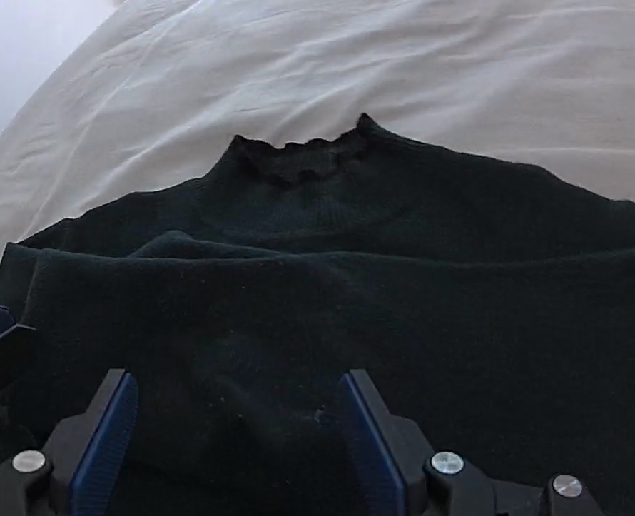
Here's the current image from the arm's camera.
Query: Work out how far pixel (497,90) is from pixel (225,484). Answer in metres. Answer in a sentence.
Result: Pixel (497,90) and pixel (225,484) sit about 0.297 m from each other.
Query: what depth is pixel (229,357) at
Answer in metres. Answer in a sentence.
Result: Pixel (229,357) has a depth from the camera of 0.185 m.
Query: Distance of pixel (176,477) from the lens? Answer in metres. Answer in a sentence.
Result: The distance between the camera and pixel (176,477) comes out to 0.170 m.
